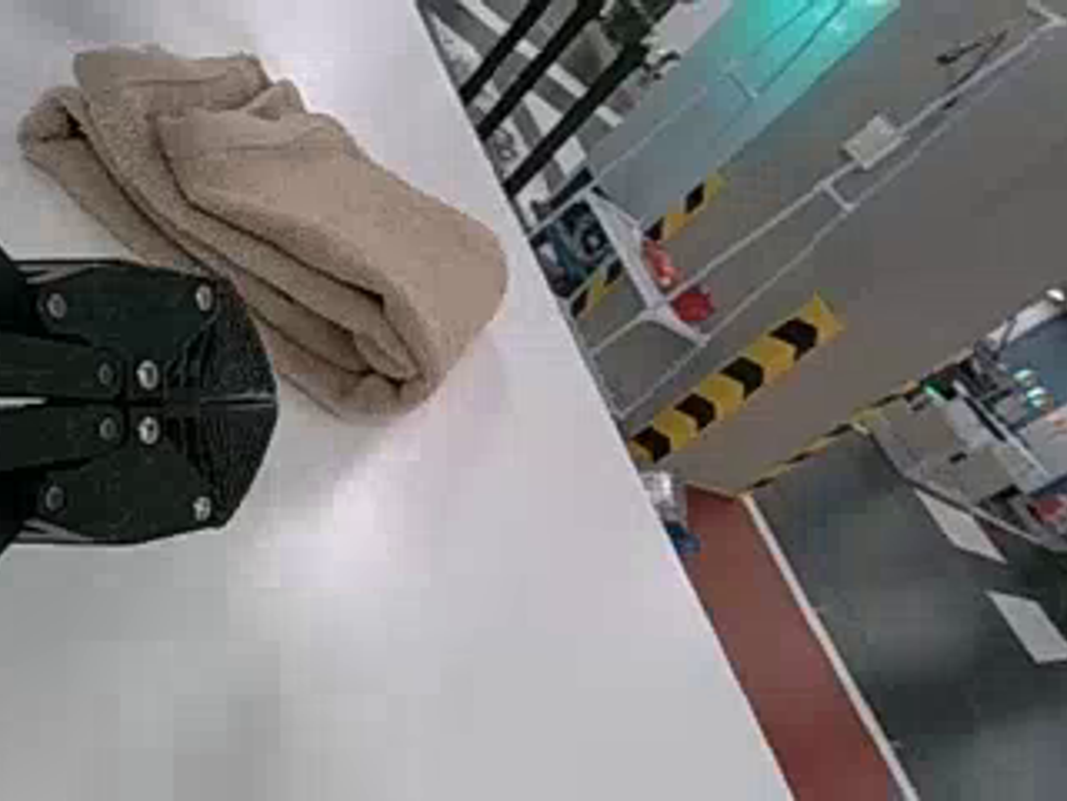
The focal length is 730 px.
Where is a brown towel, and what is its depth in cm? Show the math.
Position in the image: (228, 181)
Edge pixels: (77, 62), (454, 355)
Size in pixels = sqrt((454 - 77)^2 + (355 - 62)^2) = 477 px
Real size ≈ 20.7 cm
Depth = focal length * real size / size in pixels = 730 * 20.7 / 477 = 31.7 cm
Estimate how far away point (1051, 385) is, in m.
11.271
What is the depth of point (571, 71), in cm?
665.3
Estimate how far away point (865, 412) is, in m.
2.644
